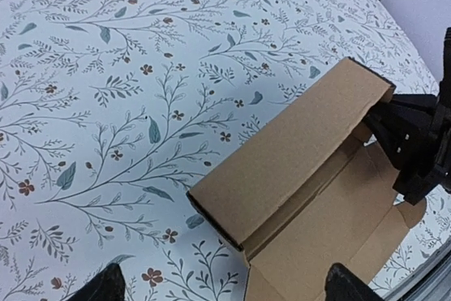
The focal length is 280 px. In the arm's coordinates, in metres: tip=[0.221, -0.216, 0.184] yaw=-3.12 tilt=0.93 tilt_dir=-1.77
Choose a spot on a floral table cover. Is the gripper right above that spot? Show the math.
Floral table cover: at (123, 72)
Where the gripper would land: (173, 272)
Offset right in the picture ~ -0.083 m
Offset up in the picture ~ 0.233 m
Picture right, in the arm's axes = (cos(yaw), sin(yaw)) = (cos(-3.12), sin(-3.12)) = (-1.000, -0.022)
Picture up, in the arm's axes = (-sin(yaw), cos(yaw)) = (0.022, -1.000)
Move = offset right * picture right + offset up * picture up = -0.083 * (-1.000, -0.022) + 0.233 * (0.022, -1.000) = (0.088, -0.231) m
New position = tip + move = (0.221, -0.216) + (0.088, -0.231) = (0.309, -0.447) m
Distance to move = sqrt(0.088**2 + (-0.231)**2) = 0.247 m
Lined up (within 0.02 m)? 0.247 >= 0.02, so no
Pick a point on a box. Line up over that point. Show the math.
Box: at (302, 198)
Where the gripper would land: (173, 272)
Offset right in the picture ~ 0.106 m
Offset up in the picture ~ 0.068 m
Picture right, in the arm's axes = (cos(yaw), sin(yaw)) = (cos(-3.12), sin(-3.12)) = (-1.000, -0.022)
Picture up, in the arm's axes = (-sin(yaw), cos(yaw)) = (0.022, -1.000)
Move = offset right * picture right + offset up * picture up = 0.106 * (-1.000, -0.022) + 0.068 * (0.022, -1.000) = (-0.105, -0.070) m
New position = tip + move = (0.221, -0.216) + (-0.105, -0.070) = (0.116, -0.286) m
Distance to move = sqrt((-0.105)**2 + (-0.070)**2) = 0.126 m
Lined up before the move (within 0.02 m)? 0.126 >= 0.02, so no
